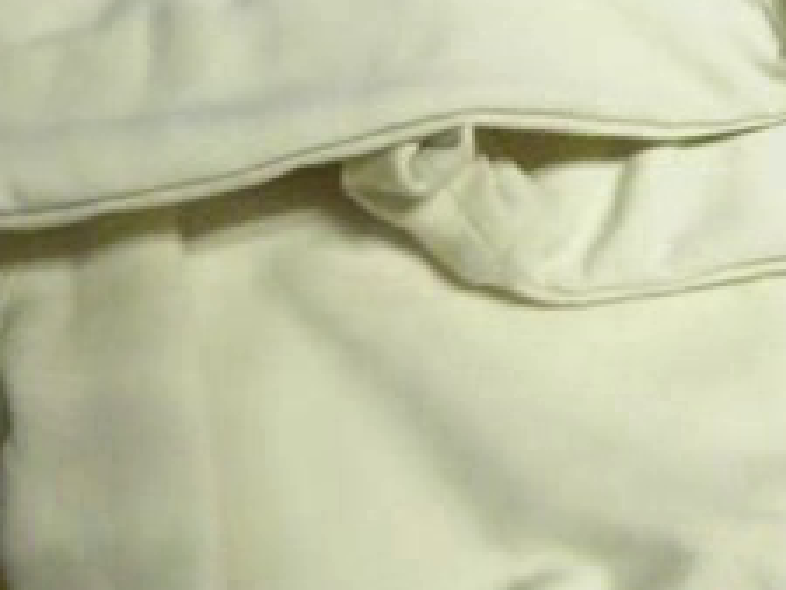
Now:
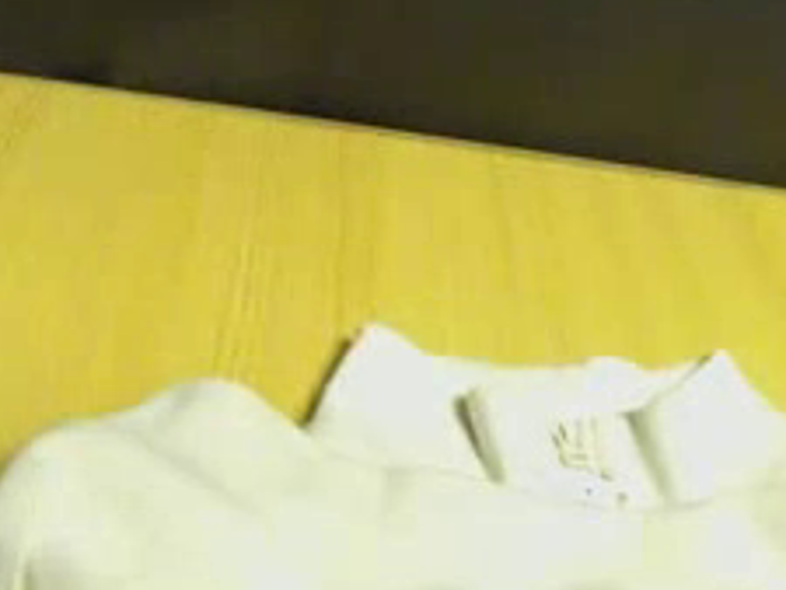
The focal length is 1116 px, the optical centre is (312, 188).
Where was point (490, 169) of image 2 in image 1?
out of view
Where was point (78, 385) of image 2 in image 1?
out of view
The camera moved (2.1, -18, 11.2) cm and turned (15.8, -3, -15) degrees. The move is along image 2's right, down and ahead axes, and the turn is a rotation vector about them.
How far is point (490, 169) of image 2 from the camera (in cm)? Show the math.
Same point in image 1: out of view, so can't triangulate
Depth ≈ 56.1 cm
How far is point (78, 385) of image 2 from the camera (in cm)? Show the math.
Same point in image 1: out of view, so can't triangulate
Depth ≈ 39.6 cm
